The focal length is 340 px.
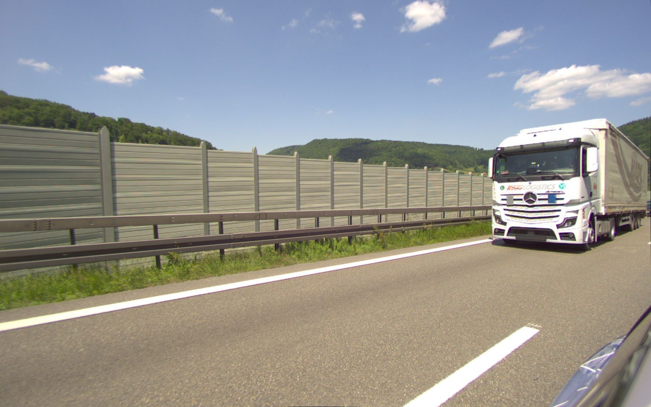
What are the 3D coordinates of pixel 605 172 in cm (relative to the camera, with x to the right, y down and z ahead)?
(938, -87, 1111)

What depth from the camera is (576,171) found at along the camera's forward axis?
947cm

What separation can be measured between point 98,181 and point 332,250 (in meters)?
6.98

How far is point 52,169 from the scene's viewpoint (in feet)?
29.0

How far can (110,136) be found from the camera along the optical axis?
975cm

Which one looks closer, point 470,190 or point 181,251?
point 181,251

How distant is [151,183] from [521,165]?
1236 cm

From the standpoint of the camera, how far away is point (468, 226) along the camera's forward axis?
1368 cm

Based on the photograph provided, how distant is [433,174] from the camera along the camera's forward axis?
2120 centimetres

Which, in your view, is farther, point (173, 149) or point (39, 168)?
point (173, 149)

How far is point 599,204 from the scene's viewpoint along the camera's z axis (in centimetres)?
1045

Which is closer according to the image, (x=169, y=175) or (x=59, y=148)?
(x=59, y=148)

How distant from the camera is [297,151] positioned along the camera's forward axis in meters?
14.1

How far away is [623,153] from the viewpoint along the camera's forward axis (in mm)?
12864

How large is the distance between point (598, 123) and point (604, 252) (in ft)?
13.4

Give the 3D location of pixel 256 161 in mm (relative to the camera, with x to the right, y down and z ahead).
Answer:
(-2487, -1406, 12963)

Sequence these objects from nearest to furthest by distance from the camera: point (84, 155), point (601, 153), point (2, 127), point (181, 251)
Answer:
point (181, 251)
point (2, 127)
point (84, 155)
point (601, 153)

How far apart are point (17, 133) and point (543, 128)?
606 inches

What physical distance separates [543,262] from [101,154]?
11957 mm

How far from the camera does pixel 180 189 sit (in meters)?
11.2

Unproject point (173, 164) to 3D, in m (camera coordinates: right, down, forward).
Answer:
(-4.83, -1.11, 11.02)

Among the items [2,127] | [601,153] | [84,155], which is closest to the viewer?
[2,127]

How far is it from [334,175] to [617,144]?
1079 cm
